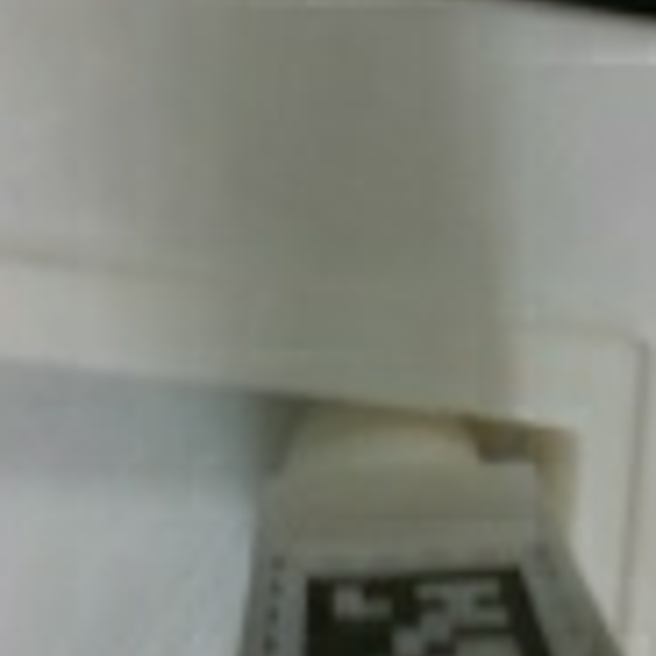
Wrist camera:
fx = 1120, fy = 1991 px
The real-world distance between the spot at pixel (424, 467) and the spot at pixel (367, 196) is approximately 1.9 centimetres.
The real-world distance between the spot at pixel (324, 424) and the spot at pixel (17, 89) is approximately 4.2 centimetres.
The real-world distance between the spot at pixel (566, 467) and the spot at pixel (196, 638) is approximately 5.5 centimetres.
